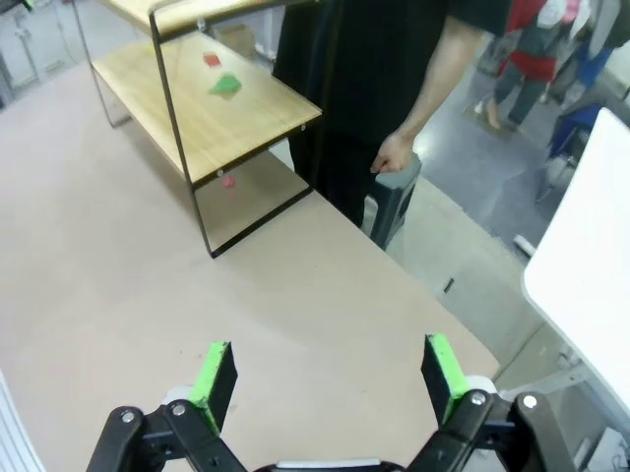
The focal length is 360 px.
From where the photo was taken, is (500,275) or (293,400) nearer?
(293,400)

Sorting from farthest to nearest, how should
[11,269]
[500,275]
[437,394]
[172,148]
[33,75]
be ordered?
1. [33,75]
2. [500,275]
3. [11,269]
4. [172,148]
5. [437,394]

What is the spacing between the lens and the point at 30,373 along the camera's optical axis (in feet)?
1.217

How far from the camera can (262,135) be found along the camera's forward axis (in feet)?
1.370

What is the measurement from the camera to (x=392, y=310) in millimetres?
490

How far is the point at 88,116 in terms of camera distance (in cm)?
64.7

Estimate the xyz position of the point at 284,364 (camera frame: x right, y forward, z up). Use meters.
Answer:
(-0.039, 0.436, -0.154)

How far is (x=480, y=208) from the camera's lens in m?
1.693

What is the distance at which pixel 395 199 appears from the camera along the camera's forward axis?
123.0 cm

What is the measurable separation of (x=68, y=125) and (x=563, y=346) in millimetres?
2080

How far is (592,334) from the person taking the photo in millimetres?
496

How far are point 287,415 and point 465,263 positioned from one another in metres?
1.348

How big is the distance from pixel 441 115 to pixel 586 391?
1810 mm

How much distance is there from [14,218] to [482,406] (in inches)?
29.51

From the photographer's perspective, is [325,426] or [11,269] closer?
[325,426]

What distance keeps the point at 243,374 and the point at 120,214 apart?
1.088 ft

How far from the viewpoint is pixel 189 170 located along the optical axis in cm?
37.7

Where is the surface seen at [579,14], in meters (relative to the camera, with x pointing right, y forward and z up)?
(1.480, 1.256, 1.290)

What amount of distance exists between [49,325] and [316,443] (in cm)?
41.8

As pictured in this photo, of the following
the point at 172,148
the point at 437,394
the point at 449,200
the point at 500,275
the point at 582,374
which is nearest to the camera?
the point at 437,394

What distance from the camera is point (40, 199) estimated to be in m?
0.525

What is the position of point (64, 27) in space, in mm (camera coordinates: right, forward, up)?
(-2634, 2513, 2283)

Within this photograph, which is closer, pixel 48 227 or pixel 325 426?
pixel 325 426
